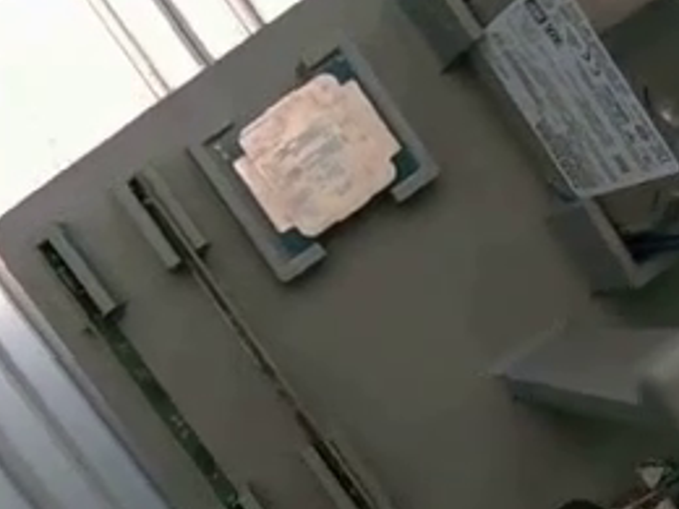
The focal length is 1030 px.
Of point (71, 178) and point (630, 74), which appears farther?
point (71, 178)

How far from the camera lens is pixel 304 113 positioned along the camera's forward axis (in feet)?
1.146

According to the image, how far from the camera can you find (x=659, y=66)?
0.258 m

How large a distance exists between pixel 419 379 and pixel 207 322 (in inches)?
3.01

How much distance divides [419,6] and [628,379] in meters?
0.151

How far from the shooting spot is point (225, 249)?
35.6 cm

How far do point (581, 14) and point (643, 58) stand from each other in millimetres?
22

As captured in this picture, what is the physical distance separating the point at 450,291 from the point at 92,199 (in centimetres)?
12.7

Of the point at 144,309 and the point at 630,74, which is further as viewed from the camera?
the point at 144,309

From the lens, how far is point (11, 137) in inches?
14.13

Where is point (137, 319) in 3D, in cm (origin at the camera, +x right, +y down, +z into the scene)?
(-7.0, 2.3, 35.1)

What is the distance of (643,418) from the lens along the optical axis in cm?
25.4

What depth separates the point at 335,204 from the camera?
1.144 feet

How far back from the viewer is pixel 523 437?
1.197 ft

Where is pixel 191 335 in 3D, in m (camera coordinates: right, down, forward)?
(-0.051, 0.028, 0.353)

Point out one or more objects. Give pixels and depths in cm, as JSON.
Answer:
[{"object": "processor chip", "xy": [312, 152], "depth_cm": 34.9}]

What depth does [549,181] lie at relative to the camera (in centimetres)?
36.3
